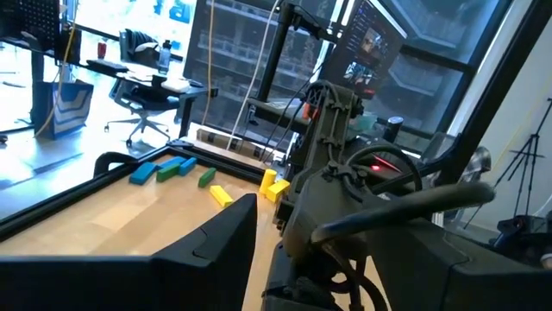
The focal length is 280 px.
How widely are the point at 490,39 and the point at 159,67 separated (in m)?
3.32

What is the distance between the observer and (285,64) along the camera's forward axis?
3152 millimetres

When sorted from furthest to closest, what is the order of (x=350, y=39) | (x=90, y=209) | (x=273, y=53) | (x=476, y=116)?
(x=273, y=53), (x=350, y=39), (x=476, y=116), (x=90, y=209)

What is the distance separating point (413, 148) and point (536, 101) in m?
1.16

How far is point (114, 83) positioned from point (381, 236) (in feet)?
10.97

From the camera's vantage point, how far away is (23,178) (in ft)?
5.89

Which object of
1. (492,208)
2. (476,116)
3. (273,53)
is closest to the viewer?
(476,116)

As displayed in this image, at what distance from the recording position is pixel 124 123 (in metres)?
3.03

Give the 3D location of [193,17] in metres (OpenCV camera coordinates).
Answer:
(-0.954, -1.577, 3.111)

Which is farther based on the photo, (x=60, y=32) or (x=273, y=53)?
(x=60, y=32)

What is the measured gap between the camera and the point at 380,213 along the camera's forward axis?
87 mm

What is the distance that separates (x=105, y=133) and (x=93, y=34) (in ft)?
4.32

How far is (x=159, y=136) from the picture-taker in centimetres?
296.2

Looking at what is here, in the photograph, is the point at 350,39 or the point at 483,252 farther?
the point at 350,39

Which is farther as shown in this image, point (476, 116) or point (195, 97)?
point (195, 97)

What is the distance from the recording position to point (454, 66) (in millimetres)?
2990

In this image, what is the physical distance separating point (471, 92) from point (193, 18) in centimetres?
317.8

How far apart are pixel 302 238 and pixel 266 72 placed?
1.04 metres

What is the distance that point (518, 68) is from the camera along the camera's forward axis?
576 millimetres

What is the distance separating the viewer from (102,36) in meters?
3.16

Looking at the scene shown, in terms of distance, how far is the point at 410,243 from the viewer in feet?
0.24

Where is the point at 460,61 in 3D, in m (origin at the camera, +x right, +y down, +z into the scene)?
(1.953, -1.040, 2.974)

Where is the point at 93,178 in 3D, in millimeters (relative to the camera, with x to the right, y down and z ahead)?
(-347, 37, 519)
